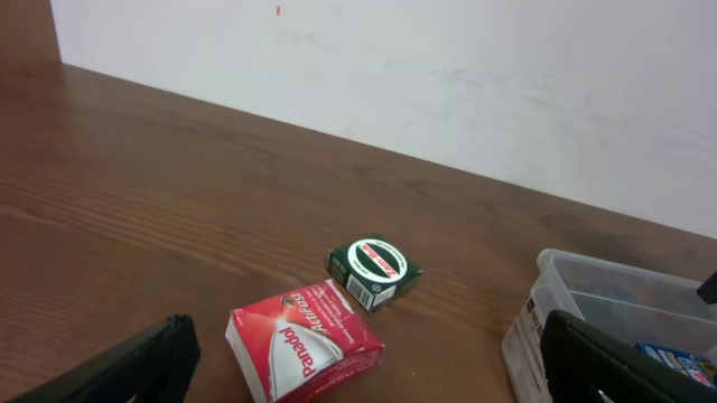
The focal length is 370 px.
<question>Judging by the image, how wide do you think the green box at pixel x=372, y=269 is?
a: 6.4 cm
b: 12.8 cm</question>
<answer>a: 6.4 cm</answer>
<question>Compute the depth of the green box at pixel x=372, y=269 in camera coordinates.
a: 20.8 cm
b: 32.3 cm</question>
<answer>b: 32.3 cm</answer>
